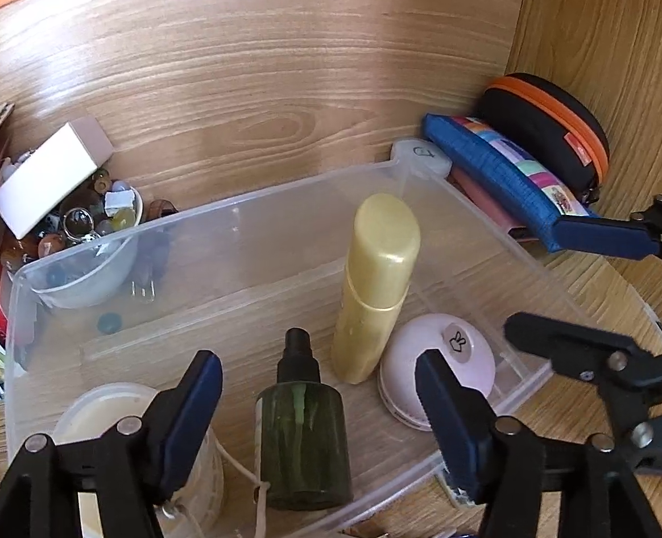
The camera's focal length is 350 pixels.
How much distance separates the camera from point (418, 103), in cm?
32.7 cm.
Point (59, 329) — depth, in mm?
Roughly 174 mm.
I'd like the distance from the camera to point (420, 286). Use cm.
Roughly 24.4 cm from the viewpoint.
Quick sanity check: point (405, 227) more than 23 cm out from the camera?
No.
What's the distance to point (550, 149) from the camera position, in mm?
266 mm from the camera.
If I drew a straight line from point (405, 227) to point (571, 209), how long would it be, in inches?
roughly 9.1 in
